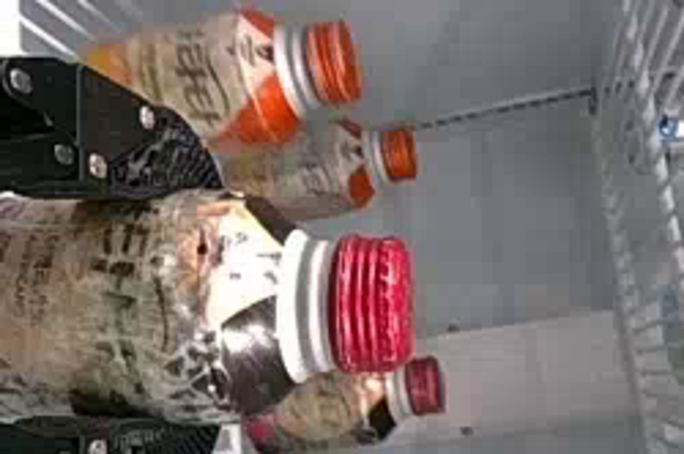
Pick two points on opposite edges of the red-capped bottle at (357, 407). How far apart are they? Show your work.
Physical size ≈ 13.2 cm
Edge pixels: (244, 426), (444, 393)
Size in the image = √((444 - 244)² + (426 - 393)²) = 203 px
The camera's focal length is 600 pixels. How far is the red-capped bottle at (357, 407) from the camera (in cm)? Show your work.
Depth = focal length · physical size / size in the image = 600 · 13.2 / 203 = 39.0 cm
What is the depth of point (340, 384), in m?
0.37
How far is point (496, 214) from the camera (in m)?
0.55
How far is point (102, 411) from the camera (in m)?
0.16
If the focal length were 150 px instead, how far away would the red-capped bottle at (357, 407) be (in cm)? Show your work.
Depth = focal length · physical size / size in the image = 150 · 13.2 / 203 = 9.8 cm
